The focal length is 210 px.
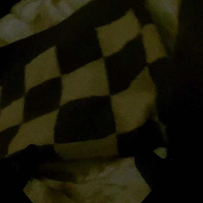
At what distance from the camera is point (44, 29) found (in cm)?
38.1

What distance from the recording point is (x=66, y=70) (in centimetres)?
24.7

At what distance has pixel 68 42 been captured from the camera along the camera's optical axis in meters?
0.261

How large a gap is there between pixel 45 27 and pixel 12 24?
0.298ft

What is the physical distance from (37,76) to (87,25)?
0.092m

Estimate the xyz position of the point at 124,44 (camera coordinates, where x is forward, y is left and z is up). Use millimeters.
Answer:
(230, -26, 64)

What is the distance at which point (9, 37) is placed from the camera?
386 millimetres

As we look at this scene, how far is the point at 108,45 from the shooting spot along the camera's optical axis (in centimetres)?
23.8

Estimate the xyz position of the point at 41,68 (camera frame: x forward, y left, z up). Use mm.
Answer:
(265, 77, 43)

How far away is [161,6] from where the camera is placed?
23.0 cm

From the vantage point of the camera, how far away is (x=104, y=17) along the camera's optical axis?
0.837ft

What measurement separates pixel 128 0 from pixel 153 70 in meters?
0.111

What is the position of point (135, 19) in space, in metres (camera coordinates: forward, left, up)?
(0.236, -0.041, 0.097)

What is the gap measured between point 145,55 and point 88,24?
0.308 feet

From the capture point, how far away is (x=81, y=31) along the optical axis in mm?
260

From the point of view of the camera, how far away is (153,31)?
0.221 meters
